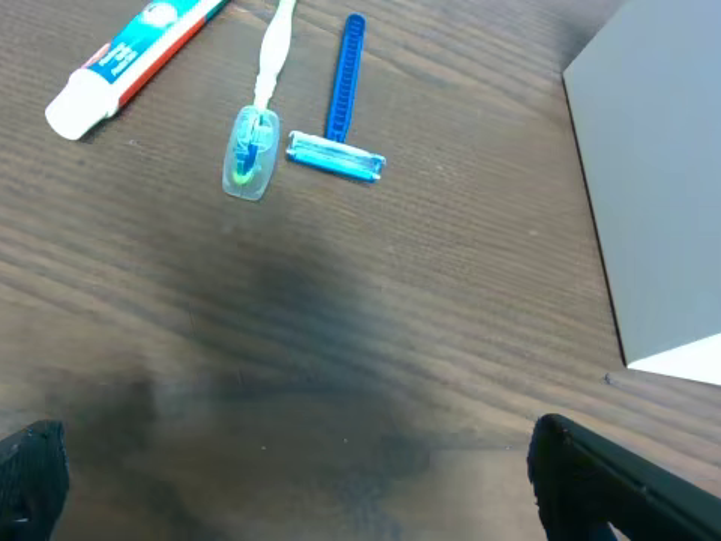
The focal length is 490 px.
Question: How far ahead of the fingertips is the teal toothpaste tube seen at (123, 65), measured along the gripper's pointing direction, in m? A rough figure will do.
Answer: 0.15

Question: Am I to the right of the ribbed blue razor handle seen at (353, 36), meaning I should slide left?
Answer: nope

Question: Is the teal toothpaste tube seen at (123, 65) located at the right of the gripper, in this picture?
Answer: nope

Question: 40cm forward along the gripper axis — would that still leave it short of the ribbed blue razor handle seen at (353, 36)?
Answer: nope

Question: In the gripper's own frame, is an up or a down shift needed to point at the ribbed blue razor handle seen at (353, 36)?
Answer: up

